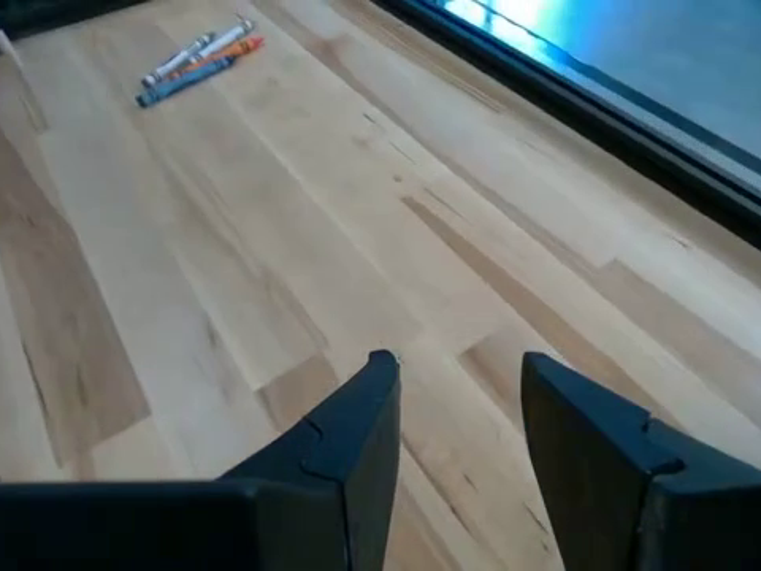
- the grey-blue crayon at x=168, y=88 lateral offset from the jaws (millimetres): 215 to the left
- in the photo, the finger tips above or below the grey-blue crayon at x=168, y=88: below
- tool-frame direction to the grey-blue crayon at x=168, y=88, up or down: up
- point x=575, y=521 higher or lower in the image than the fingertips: lower
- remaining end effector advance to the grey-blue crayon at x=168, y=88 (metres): 0.34
